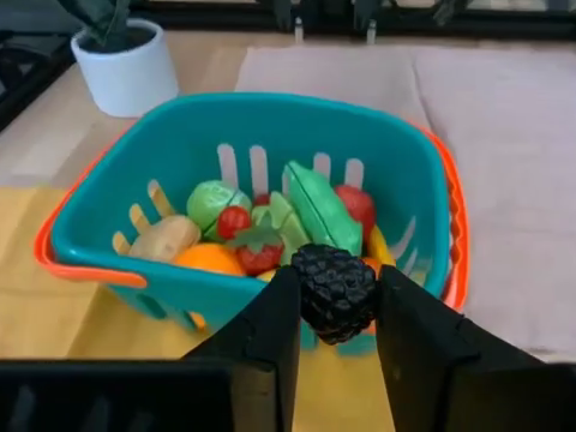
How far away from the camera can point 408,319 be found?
7.6 cm

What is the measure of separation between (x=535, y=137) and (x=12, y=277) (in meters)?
0.511

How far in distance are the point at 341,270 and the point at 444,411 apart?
0.166 feet

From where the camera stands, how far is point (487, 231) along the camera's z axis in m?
0.322

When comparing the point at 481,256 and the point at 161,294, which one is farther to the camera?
the point at 481,256

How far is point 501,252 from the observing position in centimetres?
30.8

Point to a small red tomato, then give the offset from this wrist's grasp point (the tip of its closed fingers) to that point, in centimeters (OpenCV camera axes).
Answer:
(235, 222), offset (-5.2, -1.6, 17.1)

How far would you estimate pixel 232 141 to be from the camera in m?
0.313

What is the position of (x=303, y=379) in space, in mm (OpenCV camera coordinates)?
(10, 104, 245)

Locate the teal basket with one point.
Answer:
[108,245]

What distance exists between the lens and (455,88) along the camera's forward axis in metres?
0.475

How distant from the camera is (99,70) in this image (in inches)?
16.64

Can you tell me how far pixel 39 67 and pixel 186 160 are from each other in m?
0.344

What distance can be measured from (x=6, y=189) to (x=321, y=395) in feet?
1.157

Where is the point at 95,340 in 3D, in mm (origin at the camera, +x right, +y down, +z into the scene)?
(-132, 85, 270)

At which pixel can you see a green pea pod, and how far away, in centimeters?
(318,205), 27.2 centimeters

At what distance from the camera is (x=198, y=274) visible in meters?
0.182

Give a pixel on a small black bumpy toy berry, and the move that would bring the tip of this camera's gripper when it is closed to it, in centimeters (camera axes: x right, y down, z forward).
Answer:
(335, 288), offset (-0.2, -0.1, -0.5)

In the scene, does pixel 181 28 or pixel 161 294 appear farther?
pixel 181 28

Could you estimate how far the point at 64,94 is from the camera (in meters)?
0.505

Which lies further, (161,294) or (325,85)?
(325,85)
